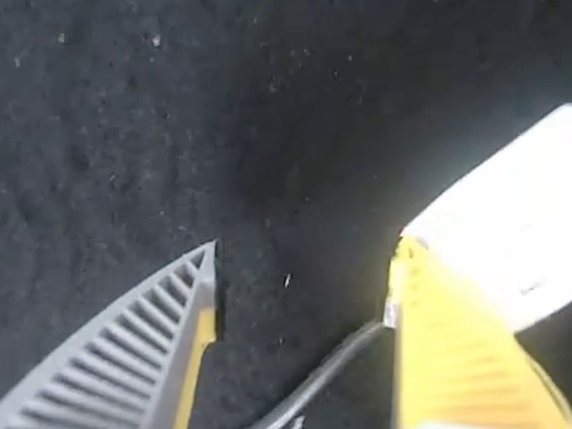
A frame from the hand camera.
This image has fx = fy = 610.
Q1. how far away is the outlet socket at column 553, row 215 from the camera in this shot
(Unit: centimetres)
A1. Around 13.5 cm.

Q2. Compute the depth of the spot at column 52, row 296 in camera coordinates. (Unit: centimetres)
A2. The camera is 14.6 cm from the spot at column 52, row 296.

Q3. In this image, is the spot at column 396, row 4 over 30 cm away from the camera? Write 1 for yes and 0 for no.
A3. 0

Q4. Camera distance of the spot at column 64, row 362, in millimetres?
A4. The spot at column 64, row 362 sits about 91 mm away.

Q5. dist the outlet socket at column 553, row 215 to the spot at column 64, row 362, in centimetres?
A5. Just about 10.4 cm.

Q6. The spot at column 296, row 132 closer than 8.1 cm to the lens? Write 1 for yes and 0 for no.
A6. 0

